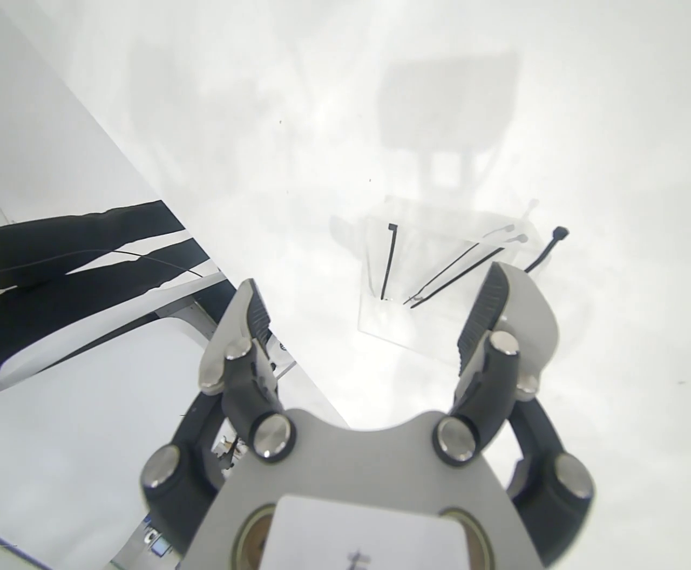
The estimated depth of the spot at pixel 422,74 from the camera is 13 centimetres.
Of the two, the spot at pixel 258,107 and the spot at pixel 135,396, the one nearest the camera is the spot at pixel 258,107.
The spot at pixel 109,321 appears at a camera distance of 30 centimetres.
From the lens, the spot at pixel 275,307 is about 28 centimetres away.
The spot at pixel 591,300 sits 14 centimetres from the camera.
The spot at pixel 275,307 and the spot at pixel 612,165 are 30 centimetres apart.
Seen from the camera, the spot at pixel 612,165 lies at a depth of 11 centimetres.
